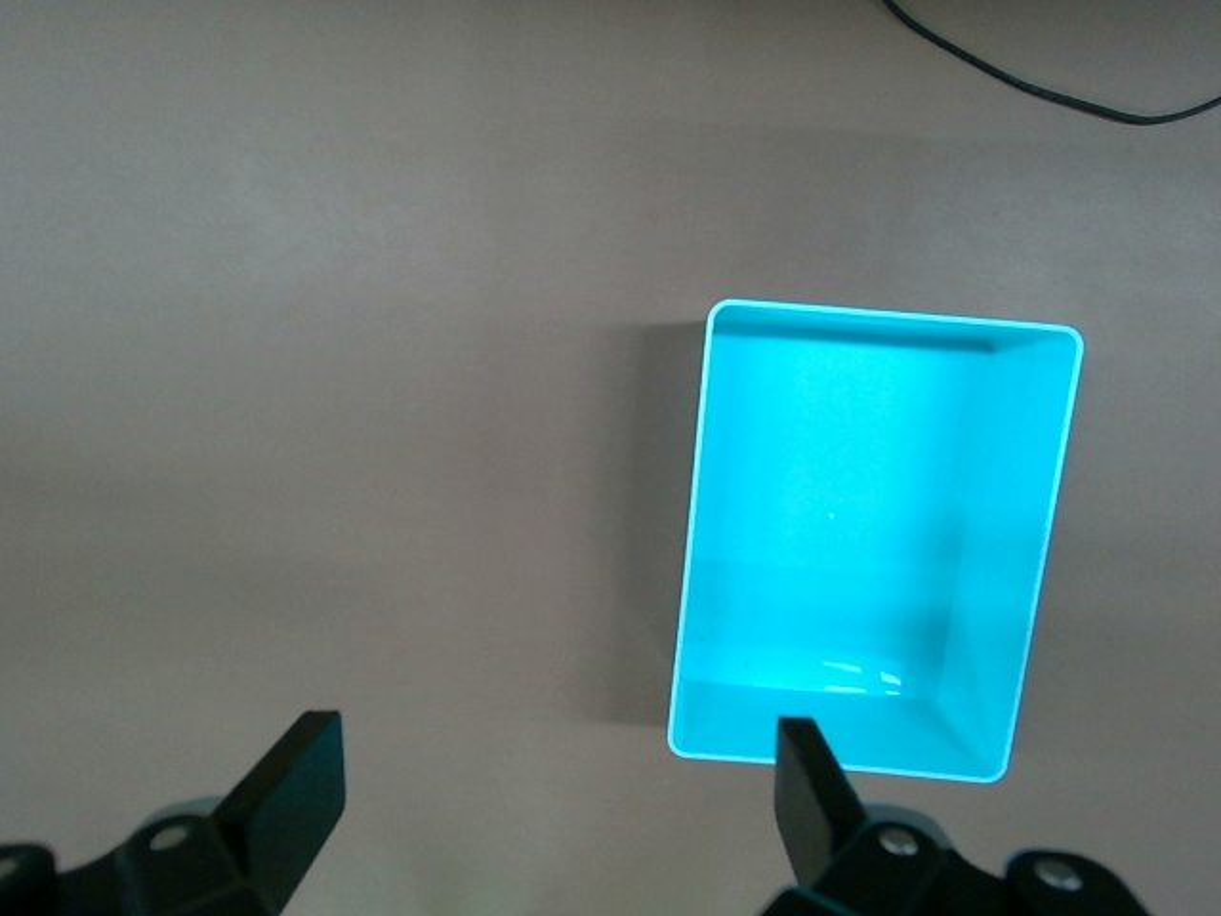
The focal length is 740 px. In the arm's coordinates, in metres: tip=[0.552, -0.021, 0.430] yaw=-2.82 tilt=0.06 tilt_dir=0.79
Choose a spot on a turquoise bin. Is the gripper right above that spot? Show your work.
Turquoise bin: pixel (880, 449)
Where the gripper would land: (622, 464)
Error right in the image ≈ 0.194 m
Error up in the image ≈ 0.011 m
Image right, in the arm's axes = (cos(yaw), sin(yaw)) = (cos(-2.82), sin(-2.82)) = (-0.949, -0.316)
Image up, in the arm's axes = (-sin(yaw), cos(yaw)) = (0.316, -0.949)
Move = error right × image right + error up × image up = 0.194 × (-0.949, -0.316) + 0.011 × (0.316, -0.949) = (-0.181, -0.072) m
Goal = tip + move = (0.552, -0.021) + (-0.181, -0.072) = (0.371, -0.093) m
Distance to move = √((-0.181)² + (-0.072)²) = 0.195 m
Lined up (within 0.02 m)? 0.195 ≥ 0.02, so no
